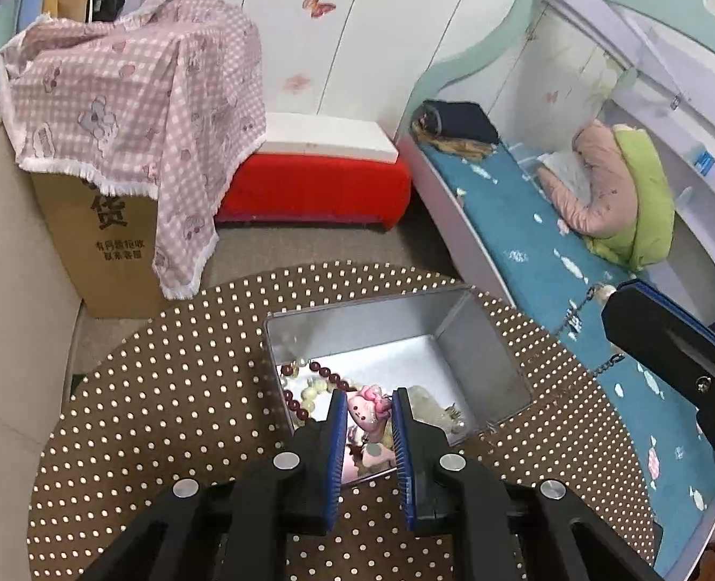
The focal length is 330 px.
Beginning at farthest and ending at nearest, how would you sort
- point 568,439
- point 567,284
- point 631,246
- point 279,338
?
1. point 631,246
2. point 567,284
3. point 568,439
4. point 279,338

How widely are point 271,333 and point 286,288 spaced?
0.096 metres

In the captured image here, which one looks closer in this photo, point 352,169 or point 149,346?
point 149,346

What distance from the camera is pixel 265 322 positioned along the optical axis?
16.7 cm

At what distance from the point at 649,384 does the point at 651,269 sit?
0.873 metres

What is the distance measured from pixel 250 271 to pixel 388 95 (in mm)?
955

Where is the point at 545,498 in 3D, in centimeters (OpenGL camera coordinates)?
(4.5, -4.9, -5.9)

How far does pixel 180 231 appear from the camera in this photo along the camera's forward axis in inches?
22.95

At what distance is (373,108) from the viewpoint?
1.330 meters

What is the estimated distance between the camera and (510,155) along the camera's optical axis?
4.902 ft

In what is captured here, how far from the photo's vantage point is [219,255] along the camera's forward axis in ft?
3.858

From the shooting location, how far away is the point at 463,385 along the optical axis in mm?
242

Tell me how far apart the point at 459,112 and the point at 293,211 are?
797 mm

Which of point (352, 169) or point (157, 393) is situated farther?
point (352, 169)

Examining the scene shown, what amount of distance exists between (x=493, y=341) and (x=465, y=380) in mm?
47

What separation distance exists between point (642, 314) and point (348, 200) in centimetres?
126.3

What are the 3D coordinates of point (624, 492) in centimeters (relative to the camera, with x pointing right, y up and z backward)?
(27.6, -20.3, -21.0)

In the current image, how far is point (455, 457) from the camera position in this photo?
0.077 meters

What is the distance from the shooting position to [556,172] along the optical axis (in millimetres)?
1245

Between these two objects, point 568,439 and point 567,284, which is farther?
point 567,284

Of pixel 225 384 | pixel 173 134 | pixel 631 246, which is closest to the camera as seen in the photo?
pixel 225 384

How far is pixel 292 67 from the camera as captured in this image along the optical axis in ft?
3.599

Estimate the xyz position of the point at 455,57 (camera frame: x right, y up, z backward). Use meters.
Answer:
(0.405, 1.025, -1.136)
